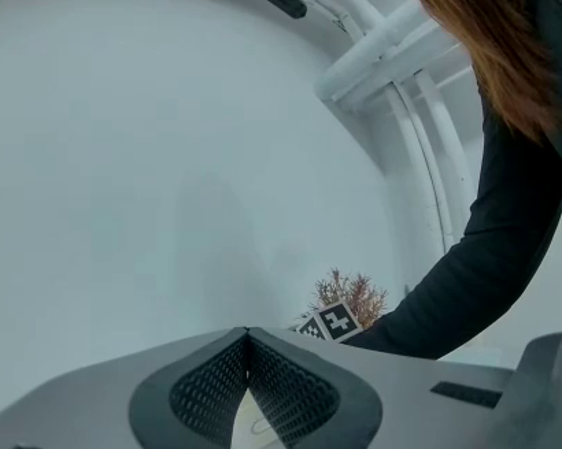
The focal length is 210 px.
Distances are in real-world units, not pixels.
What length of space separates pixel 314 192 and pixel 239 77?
637 mm

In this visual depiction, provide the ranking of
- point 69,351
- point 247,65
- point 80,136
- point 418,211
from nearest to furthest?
point 69,351 → point 80,136 → point 247,65 → point 418,211

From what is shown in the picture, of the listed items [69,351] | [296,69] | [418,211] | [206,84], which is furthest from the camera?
[418,211]

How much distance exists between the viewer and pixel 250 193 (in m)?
0.742

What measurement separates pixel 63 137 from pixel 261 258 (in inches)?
30.46

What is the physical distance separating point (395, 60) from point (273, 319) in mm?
1412

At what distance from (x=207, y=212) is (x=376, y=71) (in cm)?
120.5

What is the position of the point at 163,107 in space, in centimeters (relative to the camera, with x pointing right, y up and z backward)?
(-40.3, 42.8, -60.7)

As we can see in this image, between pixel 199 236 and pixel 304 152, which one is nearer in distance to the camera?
pixel 199 236

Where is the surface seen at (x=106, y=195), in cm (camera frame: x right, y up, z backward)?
(-49.7, 9.0, -46.4)

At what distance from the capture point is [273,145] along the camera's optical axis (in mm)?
852

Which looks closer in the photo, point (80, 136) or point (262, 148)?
point (80, 136)

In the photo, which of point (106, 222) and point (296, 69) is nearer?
point (106, 222)

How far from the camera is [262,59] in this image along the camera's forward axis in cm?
94.5

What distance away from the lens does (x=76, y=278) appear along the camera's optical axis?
37.9cm

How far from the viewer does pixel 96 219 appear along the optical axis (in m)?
0.440

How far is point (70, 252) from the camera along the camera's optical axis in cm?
38.2

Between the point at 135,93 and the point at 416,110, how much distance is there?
135.4 cm

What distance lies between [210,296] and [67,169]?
59.1 centimetres

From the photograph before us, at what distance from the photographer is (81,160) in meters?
0.429

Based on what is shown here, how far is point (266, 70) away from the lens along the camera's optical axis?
0.940 m

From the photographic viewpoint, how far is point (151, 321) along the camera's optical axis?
479mm

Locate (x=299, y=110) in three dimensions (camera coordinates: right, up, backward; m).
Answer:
(0.109, 0.590, -1.004)
